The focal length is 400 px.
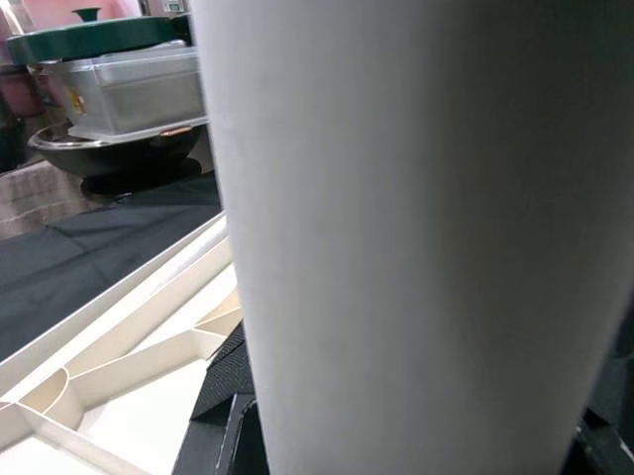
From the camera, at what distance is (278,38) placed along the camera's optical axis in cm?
3.5

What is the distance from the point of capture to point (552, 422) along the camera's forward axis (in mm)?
55

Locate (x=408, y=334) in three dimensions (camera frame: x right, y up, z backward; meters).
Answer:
(0.010, -0.011, -0.044)

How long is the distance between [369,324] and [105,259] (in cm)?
54.8

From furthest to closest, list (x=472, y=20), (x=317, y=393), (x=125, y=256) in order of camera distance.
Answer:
1. (x=125, y=256)
2. (x=317, y=393)
3. (x=472, y=20)

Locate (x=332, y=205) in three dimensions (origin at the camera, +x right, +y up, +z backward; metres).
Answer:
(0.001, 0.003, -0.040)

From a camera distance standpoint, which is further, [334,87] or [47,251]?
[47,251]

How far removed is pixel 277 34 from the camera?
3.5 cm

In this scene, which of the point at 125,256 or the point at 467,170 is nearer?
the point at 467,170

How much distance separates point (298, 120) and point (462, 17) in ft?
0.052

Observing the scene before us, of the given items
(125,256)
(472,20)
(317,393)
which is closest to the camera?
(472,20)

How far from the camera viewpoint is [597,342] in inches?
2.00

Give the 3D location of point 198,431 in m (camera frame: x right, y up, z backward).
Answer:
(-0.019, -0.031, -0.061)

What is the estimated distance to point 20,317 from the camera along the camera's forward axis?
0.416 metres

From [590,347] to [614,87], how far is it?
1.28 inches

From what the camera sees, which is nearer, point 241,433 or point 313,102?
point 313,102

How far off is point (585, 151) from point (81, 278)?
0.542m

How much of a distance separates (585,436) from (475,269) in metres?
0.043

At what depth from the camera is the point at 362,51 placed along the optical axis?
34 mm

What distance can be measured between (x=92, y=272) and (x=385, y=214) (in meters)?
0.533

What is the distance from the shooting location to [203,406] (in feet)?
0.210

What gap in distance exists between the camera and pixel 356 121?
1.41 inches

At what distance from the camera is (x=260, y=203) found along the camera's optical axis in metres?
0.044
